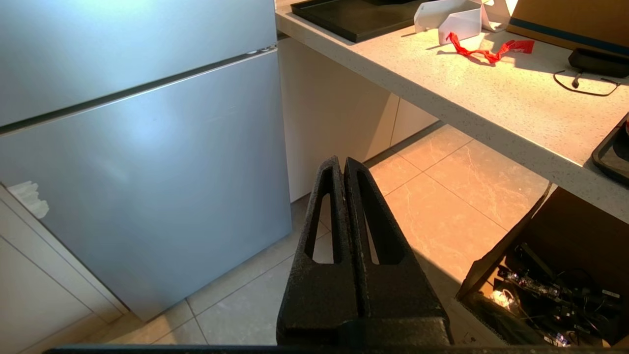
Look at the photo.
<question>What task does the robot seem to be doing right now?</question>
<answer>No clear task can be made out, as the gripper is holding nothing and is pointed toward the open floor.</answer>
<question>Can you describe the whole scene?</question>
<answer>This looks like a kitchen area with a large silver-grey fridge on the left and a pale speckled counter on the right. The counter holds a black tray, a red ribbon-like item and some other things, and an open box of dark, tangled items sits below it. A black gripper reaches in from the bottom over a light tiled floor.</answer>
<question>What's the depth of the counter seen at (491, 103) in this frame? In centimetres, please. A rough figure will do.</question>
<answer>48</answer>
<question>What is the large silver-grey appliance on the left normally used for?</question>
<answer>It looks like a refrigerator, which is used to keep food and drinks cold.</answer>
